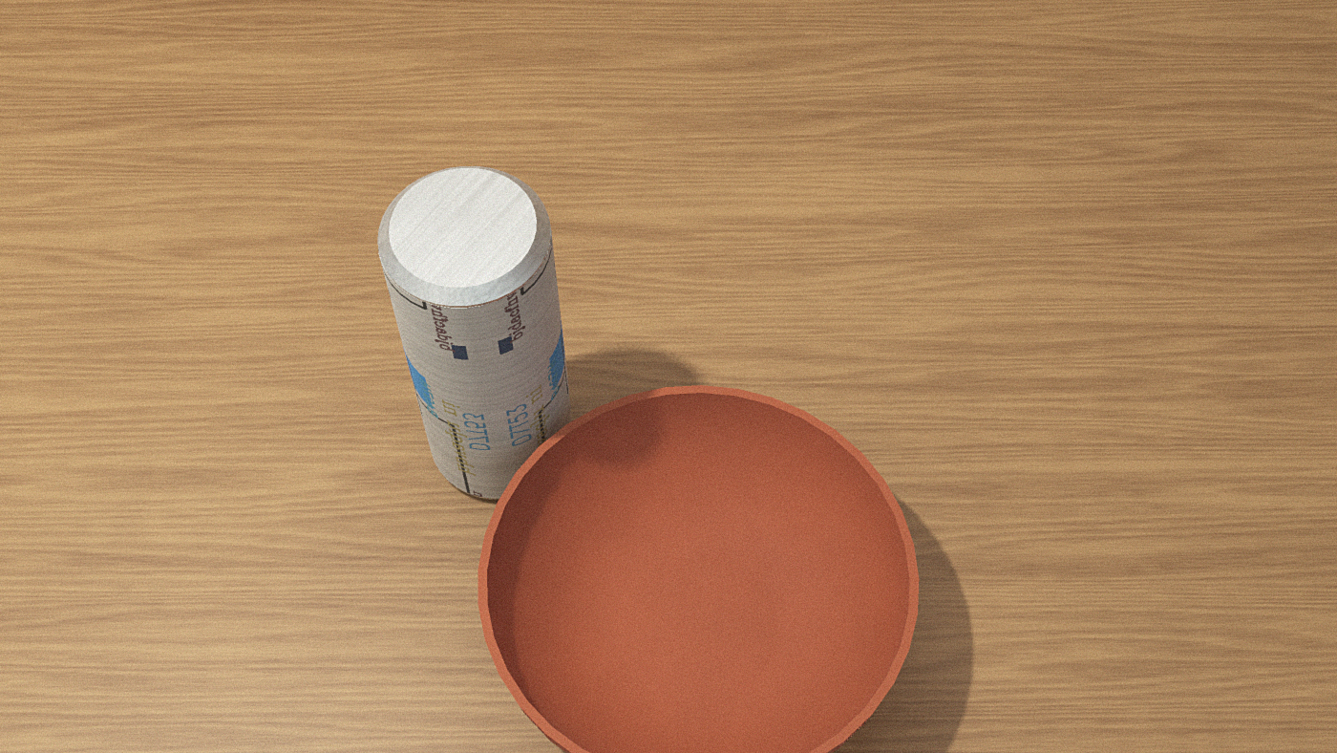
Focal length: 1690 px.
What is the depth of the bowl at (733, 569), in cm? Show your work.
Actual span ~ 14.3 cm
Opposite edges: (478, 569), (917, 569)
Span in pixels = 917 - 478 = 439 px
Depth = focal length * actual span / span in pixels = 1690 * 14.3 / 439 = 55.1 cm
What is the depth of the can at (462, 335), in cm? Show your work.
Actual span ~ 5.1 cm
Opposite edges: (405, 351), (559, 310)
Span in pixels = sqrt((559 - 405)**2 + (351 - 310)**2) = 159 px
Depth = focal length * actual span / span in pixels = 1690 * 5.1 / 159 = 54.2 cm
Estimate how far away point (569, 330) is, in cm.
65.3
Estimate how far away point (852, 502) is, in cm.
58.1
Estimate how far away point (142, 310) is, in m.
0.66
